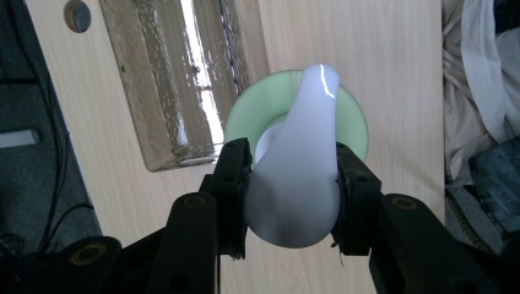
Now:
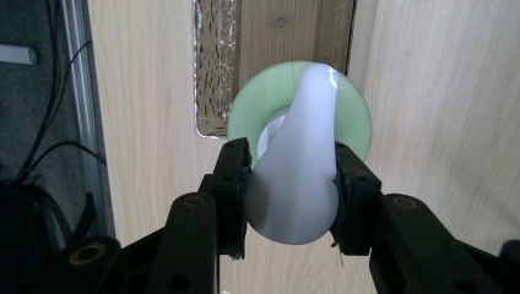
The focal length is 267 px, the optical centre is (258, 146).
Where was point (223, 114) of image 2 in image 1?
[175, 149]
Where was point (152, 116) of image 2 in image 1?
[122, 164]
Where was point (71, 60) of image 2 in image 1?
[68, 131]
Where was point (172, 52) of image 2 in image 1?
[124, 110]
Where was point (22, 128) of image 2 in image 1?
[37, 201]
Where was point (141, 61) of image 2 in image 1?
[103, 123]
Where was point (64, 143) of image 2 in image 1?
[75, 207]
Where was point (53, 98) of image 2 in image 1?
[59, 168]
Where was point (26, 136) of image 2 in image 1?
[41, 208]
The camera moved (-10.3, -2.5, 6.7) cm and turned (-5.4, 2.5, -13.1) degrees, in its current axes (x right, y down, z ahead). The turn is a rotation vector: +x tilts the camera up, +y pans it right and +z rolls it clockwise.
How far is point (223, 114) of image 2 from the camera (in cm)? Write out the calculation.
Same point in image 1: (175, 149)
Lens distortion: small
Corrected for the turn = (175, 149) rotated by (5.4, -2.5, 13.1) degrees = (166, 103)
Shift in x = 166 - 223 = -57 px
Pixels from centre = 166 - 258 = -92 px
Depth = (focal length * move right - pixels from centre * move ahead) / shift = (267 * (-10.3) - (-92) * 6.7) / (-57) = (-2750.1 - (-616.4)) / (-57) = -2133.7 / (-57) = 37.4 cm
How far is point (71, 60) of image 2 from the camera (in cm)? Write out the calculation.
Same point in image 1: (68, 131)
Lens distortion: small
Corrected for the turn = (68, 131) rotated by (5.4, -2.5, 13.1) degrees = (58, 58)
Shift in x = 58 - 71 = -13 px
Pixels from centre = 58 - 258 = -200 px
Depth = (focal length * move right - pixels from centre * move ahead) / shift = (267 * (-10.3) - (-200) * 6.7) / (-13) = (-2750.1 - (-1340)) / (-13) = -1410.1 / (-13) = 108.5 cm
